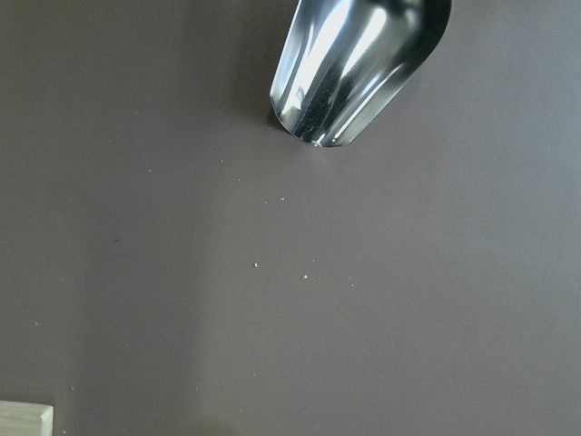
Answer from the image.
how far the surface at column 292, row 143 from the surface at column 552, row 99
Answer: Around 20.4 centimetres
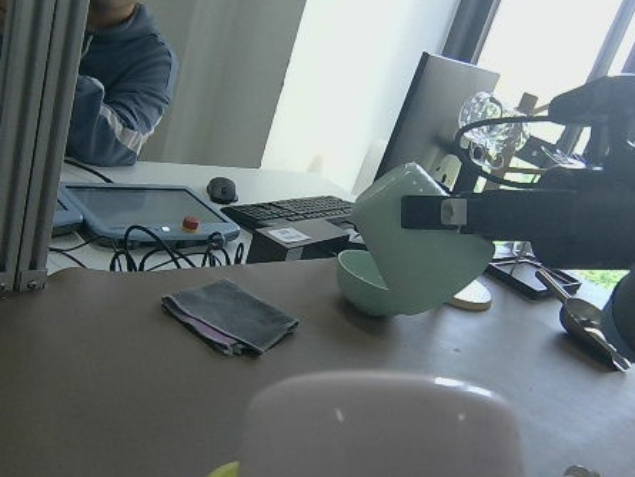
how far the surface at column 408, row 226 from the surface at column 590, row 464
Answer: Around 47.5 centimetres
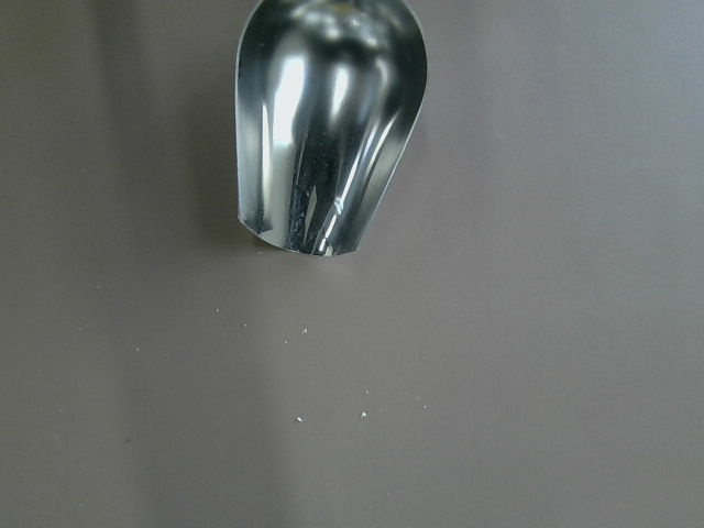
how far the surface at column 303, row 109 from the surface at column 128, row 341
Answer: Around 17.2 centimetres
